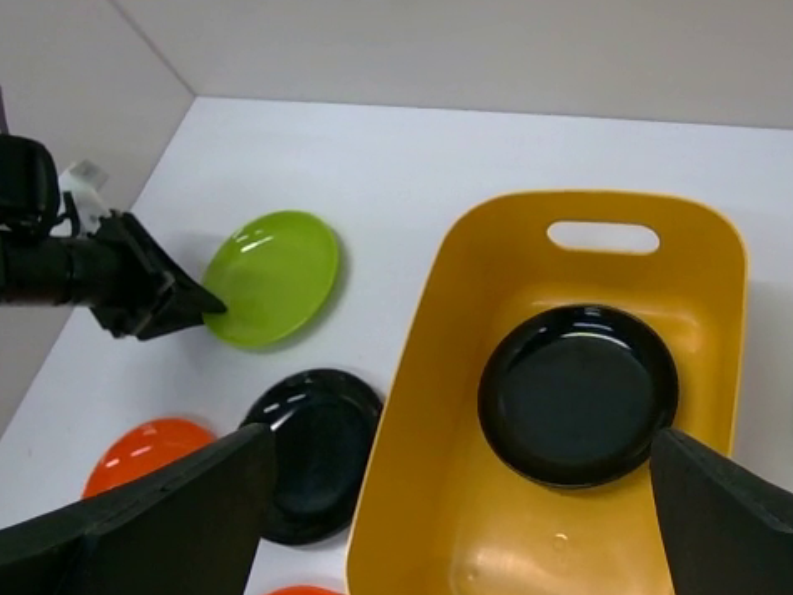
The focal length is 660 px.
> If you use the yellow-orange plastic bin located at (516, 587) as a reference, is the black plate located at (324, 413) on the left or the right in the photo? Format: JSON
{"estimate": "left"}
> Is the measured width of the lime green plate located at (272, 274) below 0.06 meters? Format: JSON
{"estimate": false}
> Imagine sliding the lime green plate located at (272, 274) to where the yellow-orange plastic bin located at (516, 587) is: how far left/right, up/down and forward/back does it go, by the camera's axes? (Unit: metres) Count right and down and forward as positive. Format: JSON
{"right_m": 0.233, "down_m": 0.245, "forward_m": -0.183}
